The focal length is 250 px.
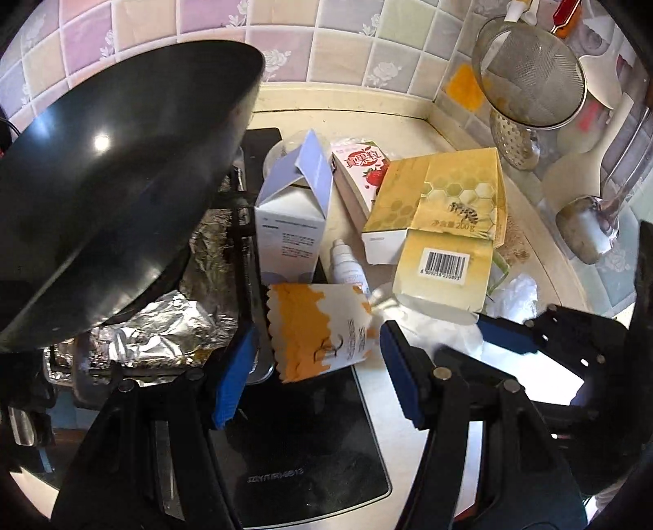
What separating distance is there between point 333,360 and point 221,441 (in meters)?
0.094

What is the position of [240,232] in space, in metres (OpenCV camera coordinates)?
(-0.064, -0.020, 0.195)

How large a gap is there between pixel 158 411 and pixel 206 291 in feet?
0.368

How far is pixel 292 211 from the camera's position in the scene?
118 millimetres

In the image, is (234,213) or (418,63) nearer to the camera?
(234,213)

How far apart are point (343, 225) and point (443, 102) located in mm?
376

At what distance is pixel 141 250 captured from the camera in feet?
0.215

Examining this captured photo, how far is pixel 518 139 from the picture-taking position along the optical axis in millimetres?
231

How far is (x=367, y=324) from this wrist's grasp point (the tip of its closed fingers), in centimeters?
2.6

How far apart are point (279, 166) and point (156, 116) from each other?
5.54 inches

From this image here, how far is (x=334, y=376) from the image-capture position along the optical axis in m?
0.157

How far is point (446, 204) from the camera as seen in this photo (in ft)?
0.436

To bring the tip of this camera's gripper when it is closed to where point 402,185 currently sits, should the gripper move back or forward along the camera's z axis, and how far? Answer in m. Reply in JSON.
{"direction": "forward", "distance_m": 0.034}

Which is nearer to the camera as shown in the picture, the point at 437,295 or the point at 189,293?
the point at 437,295

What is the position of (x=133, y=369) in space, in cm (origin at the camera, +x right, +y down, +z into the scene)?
(-12.8, 7.7, 12.5)

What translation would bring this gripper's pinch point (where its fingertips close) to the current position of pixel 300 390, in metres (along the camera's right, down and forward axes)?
(-0.013, 0.052, 0.018)

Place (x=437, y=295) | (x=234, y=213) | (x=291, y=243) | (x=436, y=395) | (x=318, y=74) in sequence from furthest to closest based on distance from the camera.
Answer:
(x=318, y=74) → (x=234, y=213) → (x=291, y=243) → (x=437, y=295) → (x=436, y=395)

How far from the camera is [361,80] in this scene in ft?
1.148

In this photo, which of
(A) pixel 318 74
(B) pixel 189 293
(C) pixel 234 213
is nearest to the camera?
(B) pixel 189 293

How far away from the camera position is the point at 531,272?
253 mm

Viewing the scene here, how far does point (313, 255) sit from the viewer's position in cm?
14.0

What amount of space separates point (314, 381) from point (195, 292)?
10.3cm

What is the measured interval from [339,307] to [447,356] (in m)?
0.071

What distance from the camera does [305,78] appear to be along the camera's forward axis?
1.072 feet

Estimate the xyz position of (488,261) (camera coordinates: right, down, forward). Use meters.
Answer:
(0.082, 0.002, 0.104)

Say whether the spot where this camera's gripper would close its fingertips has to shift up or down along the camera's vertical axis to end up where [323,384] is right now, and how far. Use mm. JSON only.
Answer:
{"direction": "down", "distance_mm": 50}

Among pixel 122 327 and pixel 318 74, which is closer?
pixel 122 327
